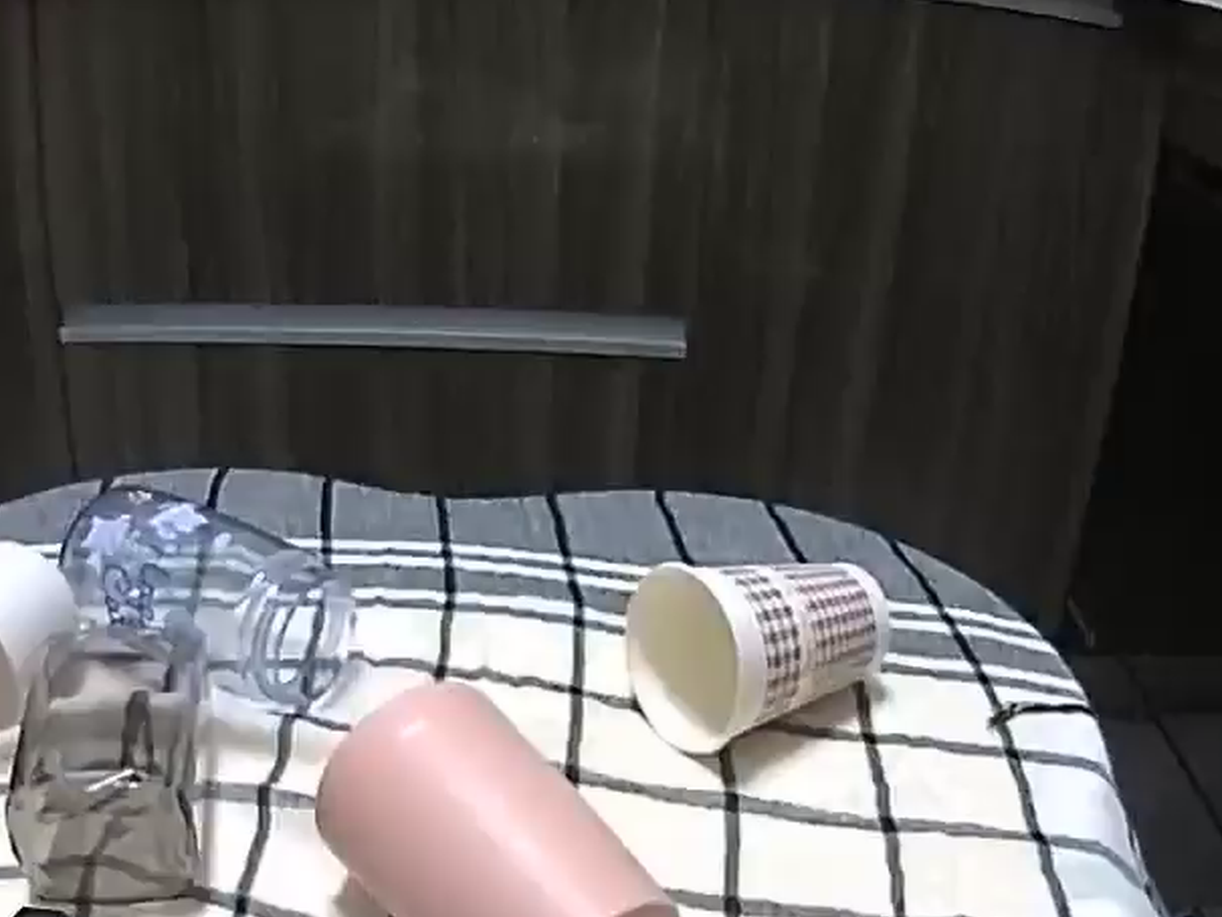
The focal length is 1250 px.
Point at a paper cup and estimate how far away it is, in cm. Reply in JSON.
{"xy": [724, 645], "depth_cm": 46.4}
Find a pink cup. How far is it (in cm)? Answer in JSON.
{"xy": [443, 810], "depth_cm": 36.4}
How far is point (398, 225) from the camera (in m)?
1.052
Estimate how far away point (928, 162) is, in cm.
102.7
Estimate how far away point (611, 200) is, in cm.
104.5
